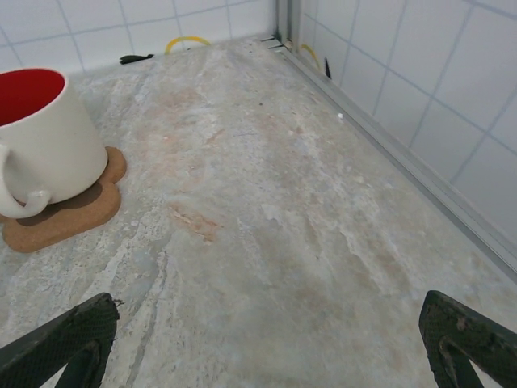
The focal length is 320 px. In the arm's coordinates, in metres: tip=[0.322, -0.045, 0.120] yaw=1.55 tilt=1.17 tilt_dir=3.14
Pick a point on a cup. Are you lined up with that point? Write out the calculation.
Cup: at (52, 151)
Spot straight below the gripper: (275, 385)
Error right in the picture ≈ -0.157 m
Error up in the picture ≈ 0.135 m
Picture right, in the arm's axes = (cos(yaw), sin(yaw)) = (cos(1.55), sin(1.55)) = (0.021, 1.000)
Picture up, in the arm's axes = (-sin(yaw), cos(yaw)) = (-1.000, 0.021)
Move = error right × picture right + error up × picture up = -0.157 × (0.021, 1.000) + 0.135 × (-1.000, 0.021) = (-0.138, -0.154) m
Goal = tip + move = (0.322, -0.045) + (-0.138, -0.154) = (0.184, -0.199) m
Length of the move = √((-0.138)² + (-0.154)²) = 0.207 m
Lined up (within 0.02 m)? 0.207 ≥ 0.02, so no
